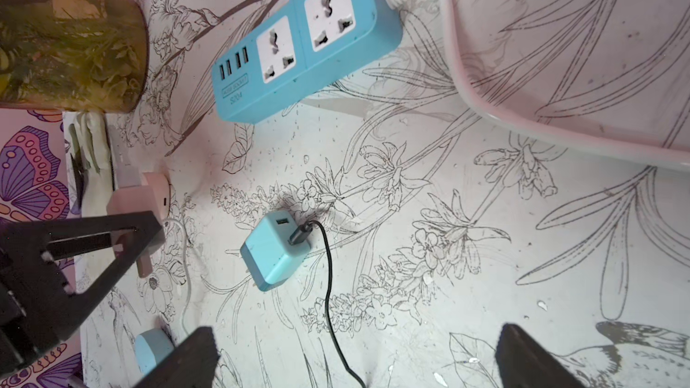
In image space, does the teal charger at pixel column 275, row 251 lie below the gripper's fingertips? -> No.
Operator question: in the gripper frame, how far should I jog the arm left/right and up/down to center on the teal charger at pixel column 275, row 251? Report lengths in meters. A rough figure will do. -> In the end effector's frame, pointing the fingers straight at the teal charger at pixel column 275, row 251 calls for a shift of 0.06 meters left and 0.07 meters down.
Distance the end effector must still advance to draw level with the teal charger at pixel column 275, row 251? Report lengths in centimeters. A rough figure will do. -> In the pointing direction, the distance still to close between the jaws and the teal charger at pixel column 275, row 251 is 12 centimeters.
